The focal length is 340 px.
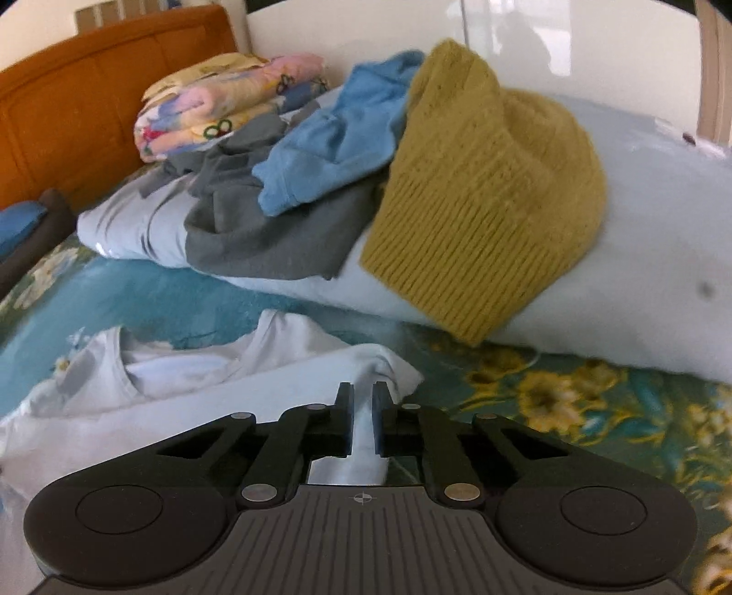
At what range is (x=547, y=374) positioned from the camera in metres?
0.183

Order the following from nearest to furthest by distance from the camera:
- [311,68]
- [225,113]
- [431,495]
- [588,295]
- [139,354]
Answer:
[431,495]
[588,295]
[139,354]
[225,113]
[311,68]

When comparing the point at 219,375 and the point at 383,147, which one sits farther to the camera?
the point at 383,147

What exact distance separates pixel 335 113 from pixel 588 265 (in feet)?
0.883

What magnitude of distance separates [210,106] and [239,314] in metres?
0.751

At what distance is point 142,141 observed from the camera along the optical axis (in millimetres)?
860

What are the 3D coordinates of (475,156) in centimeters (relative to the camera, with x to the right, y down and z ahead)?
(6.7, -9.2, 18.0)

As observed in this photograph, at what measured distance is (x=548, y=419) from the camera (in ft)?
0.532

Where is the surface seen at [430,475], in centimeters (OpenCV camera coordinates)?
(1.4, 3.3, 6.3)

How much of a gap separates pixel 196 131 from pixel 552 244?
0.949 metres

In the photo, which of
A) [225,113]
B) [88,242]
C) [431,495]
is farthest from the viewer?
[225,113]

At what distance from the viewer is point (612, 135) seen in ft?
1.303

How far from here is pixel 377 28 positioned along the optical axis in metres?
1.106

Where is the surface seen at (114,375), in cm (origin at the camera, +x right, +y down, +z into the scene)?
(-20.5, 5.2, 22.8)

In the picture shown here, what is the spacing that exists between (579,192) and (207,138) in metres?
0.909

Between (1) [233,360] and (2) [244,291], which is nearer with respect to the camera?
(1) [233,360]

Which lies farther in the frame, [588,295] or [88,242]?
[88,242]

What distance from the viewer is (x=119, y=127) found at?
2.653 feet

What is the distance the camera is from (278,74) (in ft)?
2.897

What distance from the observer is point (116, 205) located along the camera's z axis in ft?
1.413

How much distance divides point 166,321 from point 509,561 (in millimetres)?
330

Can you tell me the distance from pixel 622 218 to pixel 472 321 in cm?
17.2

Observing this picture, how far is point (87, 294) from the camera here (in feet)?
1.228
